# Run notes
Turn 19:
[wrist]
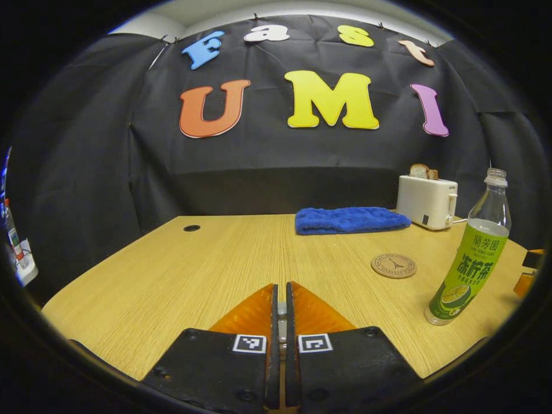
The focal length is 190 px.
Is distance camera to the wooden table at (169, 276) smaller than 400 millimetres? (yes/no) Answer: yes
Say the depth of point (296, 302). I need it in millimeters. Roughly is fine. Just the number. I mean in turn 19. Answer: 112
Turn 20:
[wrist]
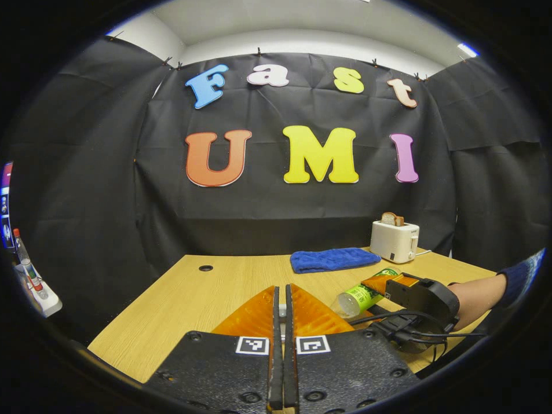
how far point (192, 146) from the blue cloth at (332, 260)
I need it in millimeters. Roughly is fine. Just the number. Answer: 770
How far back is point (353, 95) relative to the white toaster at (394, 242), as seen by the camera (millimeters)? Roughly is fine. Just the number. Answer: 220
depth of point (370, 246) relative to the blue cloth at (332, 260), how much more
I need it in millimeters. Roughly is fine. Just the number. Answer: 107
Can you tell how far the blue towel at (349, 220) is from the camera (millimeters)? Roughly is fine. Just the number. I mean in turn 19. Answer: 445
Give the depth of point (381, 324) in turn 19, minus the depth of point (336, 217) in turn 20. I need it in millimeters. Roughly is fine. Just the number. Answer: -566
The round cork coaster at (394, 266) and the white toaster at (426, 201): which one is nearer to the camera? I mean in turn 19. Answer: round cork coaster
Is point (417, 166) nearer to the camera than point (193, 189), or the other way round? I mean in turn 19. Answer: point (417, 166)
